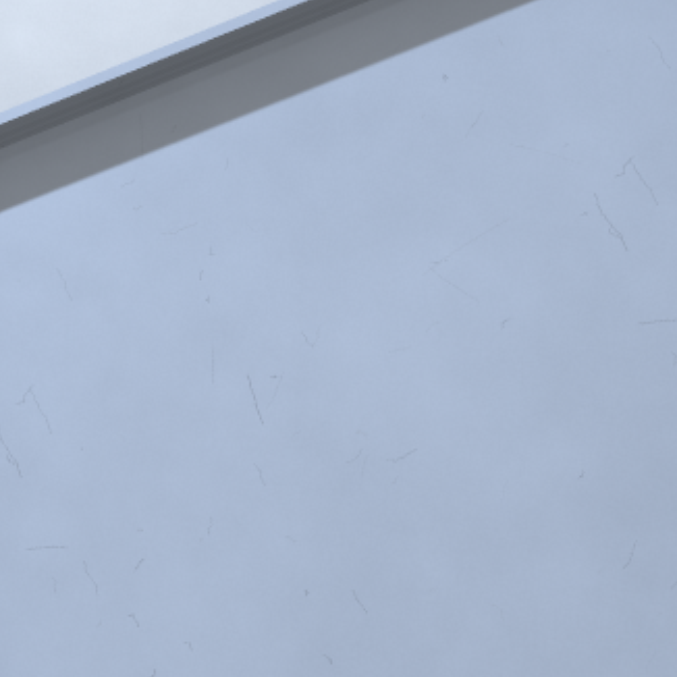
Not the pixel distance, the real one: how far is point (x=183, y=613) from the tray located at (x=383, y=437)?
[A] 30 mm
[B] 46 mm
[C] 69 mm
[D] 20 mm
C
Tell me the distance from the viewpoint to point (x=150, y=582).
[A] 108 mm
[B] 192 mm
B
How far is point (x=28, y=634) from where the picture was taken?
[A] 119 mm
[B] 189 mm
B
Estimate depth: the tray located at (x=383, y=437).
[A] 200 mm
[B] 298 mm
A
